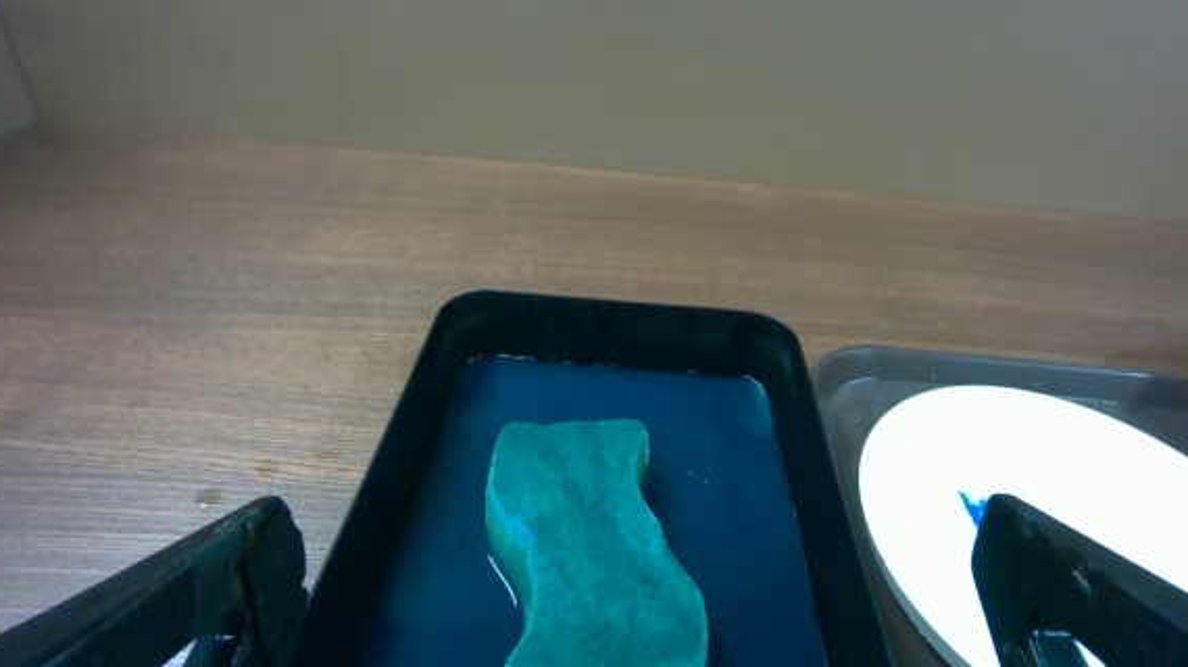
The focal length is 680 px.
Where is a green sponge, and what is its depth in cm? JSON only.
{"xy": [603, 584], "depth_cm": 23.5}
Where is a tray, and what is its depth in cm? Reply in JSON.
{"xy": [528, 357], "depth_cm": 37.3}
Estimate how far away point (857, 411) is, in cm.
36.6
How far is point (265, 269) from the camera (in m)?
0.432
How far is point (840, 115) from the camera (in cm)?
58.2
